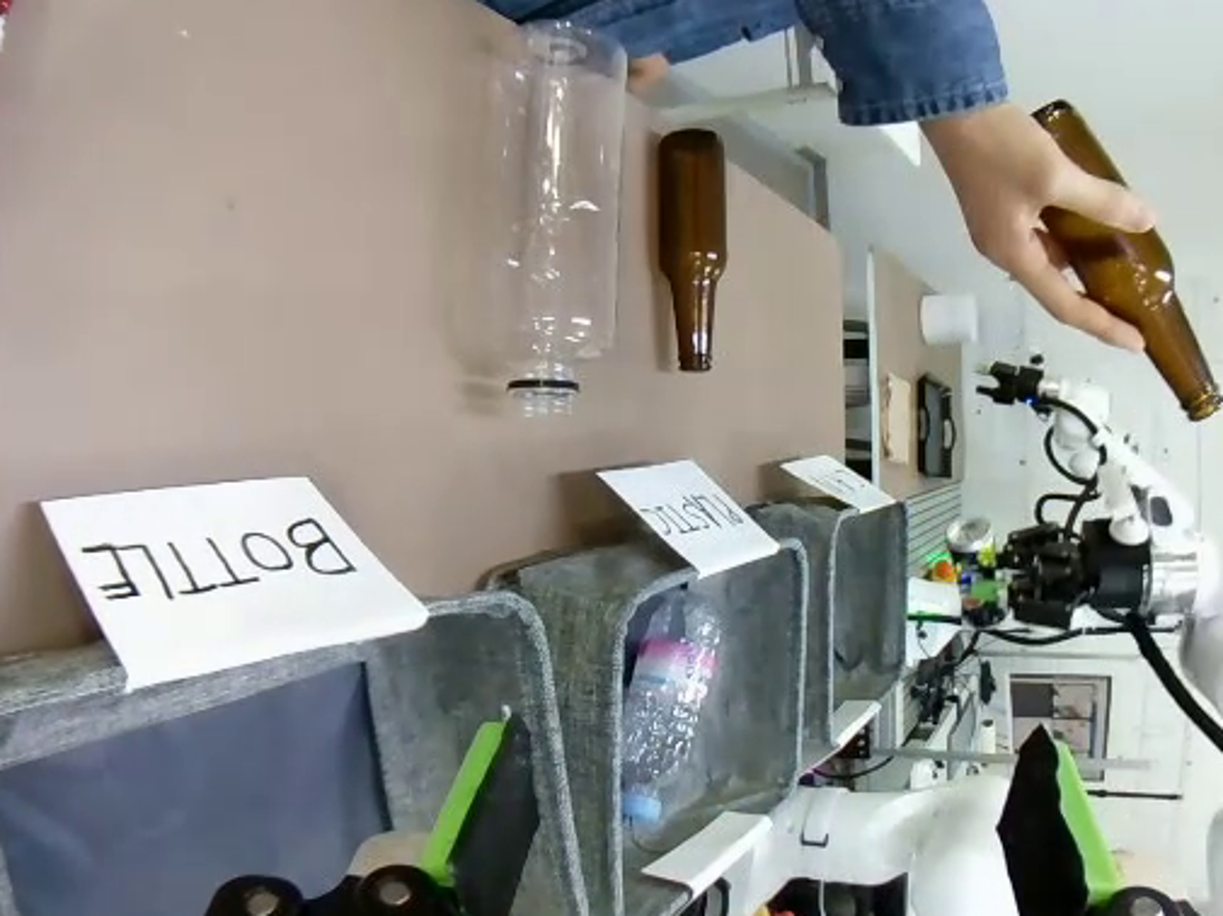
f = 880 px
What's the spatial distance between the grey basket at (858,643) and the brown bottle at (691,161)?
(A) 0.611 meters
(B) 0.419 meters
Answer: A
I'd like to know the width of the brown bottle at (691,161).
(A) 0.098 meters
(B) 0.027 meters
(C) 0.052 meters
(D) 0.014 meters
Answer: C
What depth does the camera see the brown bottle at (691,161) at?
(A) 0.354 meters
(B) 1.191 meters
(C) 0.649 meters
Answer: C
